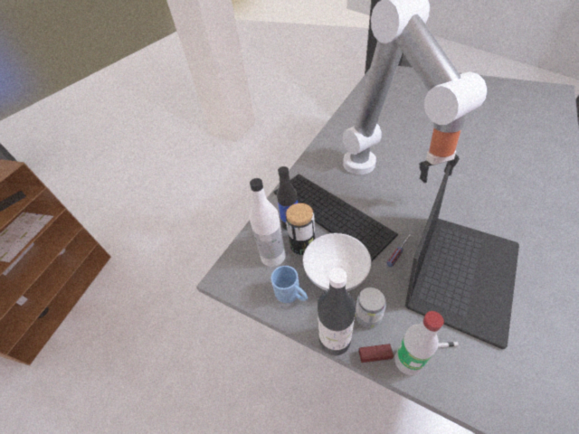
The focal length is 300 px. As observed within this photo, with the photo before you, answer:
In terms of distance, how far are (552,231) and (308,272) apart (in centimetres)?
73.3

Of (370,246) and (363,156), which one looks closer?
(370,246)

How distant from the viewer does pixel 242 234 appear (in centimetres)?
99.9

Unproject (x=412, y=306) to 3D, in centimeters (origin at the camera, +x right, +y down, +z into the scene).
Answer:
(31.3, 22.6, 77.3)

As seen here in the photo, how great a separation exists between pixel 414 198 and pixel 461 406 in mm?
612

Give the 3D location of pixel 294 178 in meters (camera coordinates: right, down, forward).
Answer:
(0.019, -0.143, 1.135)

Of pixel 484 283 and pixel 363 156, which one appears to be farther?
pixel 363 156

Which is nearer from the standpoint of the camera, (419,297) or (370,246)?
(419,297)

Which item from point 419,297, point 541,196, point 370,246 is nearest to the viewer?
point 419,297

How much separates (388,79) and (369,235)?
45.1 cm

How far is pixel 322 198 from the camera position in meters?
1.06

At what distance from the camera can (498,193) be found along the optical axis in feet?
3.33

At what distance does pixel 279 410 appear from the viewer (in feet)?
4.45

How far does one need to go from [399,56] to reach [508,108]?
2.840 ft

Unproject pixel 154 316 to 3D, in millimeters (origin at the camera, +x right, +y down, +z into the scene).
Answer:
(-763, 559, 1718)

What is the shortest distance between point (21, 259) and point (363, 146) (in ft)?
6.19

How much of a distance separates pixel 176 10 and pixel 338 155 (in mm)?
1788

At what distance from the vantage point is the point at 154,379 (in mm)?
1492

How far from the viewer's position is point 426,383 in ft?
2.19

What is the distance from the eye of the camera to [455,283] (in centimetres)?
80.3

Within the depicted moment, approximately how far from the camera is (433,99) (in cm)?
72.2

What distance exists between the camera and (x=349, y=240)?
879 millimetres

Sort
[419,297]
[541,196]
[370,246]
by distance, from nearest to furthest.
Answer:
[419,297]
[370,246]
[541,196]
